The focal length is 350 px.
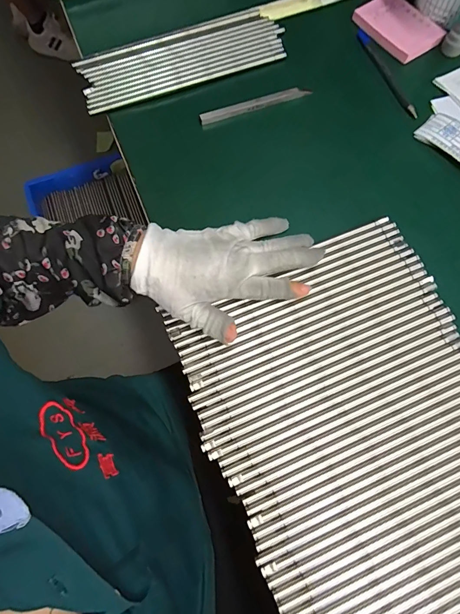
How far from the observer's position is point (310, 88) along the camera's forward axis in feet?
1.330

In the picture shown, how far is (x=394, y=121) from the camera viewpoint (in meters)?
0.389

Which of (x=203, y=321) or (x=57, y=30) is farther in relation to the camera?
(x=57, y=30)

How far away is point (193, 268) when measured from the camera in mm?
293

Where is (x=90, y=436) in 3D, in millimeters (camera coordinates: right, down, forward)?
(-97, 90, 241)

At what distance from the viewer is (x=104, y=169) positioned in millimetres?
1041

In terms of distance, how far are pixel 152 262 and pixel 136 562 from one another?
211 mm

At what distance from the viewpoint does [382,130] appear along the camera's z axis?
39.1 cm

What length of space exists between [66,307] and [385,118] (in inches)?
29.62

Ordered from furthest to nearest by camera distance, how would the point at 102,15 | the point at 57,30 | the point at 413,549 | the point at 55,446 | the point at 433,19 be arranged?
1. the point at 57,30
2. the point at 102,15
3. the point at 433,19
4. the point at 413,549
5. the point at 55,446

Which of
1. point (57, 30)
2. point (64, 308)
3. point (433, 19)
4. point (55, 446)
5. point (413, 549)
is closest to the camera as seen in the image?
point (55, 446)

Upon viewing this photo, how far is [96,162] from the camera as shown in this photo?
104.2 centimetres

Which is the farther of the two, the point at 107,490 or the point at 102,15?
the point at 102,15

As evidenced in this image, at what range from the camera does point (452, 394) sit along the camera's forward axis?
293 millimetres

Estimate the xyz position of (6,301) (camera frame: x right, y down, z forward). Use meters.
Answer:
(-0.193, -0.005, 0.298)

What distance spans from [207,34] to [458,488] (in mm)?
548

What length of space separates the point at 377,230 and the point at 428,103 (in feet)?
0.604

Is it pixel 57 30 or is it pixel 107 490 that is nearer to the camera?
pixel 107 490

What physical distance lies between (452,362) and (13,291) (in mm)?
385

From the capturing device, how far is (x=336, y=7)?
0.453 meters

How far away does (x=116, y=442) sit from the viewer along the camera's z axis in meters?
0.274

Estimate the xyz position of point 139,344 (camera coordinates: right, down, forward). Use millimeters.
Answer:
(-252, 106, 964)

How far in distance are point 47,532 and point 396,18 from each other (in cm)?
60.9
